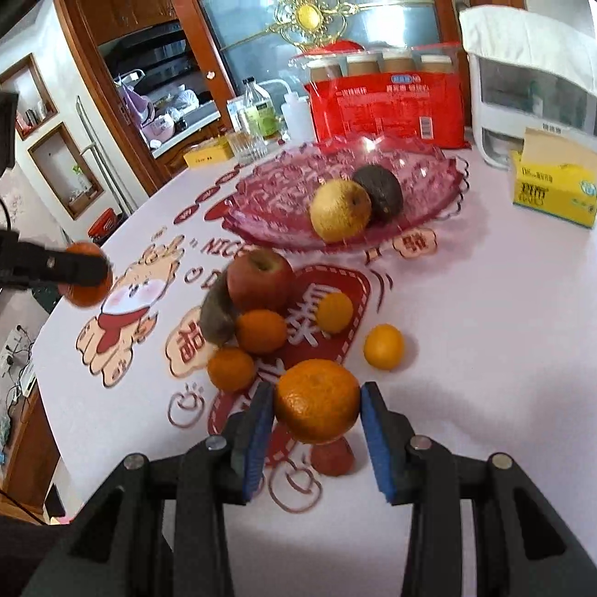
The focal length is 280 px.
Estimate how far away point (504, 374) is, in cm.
18.7
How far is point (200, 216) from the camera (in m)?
0.466
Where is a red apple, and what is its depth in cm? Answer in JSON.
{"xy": [261, 276], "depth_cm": 24.4}
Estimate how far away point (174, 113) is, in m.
1.210
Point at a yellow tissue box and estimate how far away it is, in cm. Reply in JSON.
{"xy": [215, 150], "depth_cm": 62.8}
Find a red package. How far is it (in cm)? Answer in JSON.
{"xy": [403, 104], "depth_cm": 36.9}
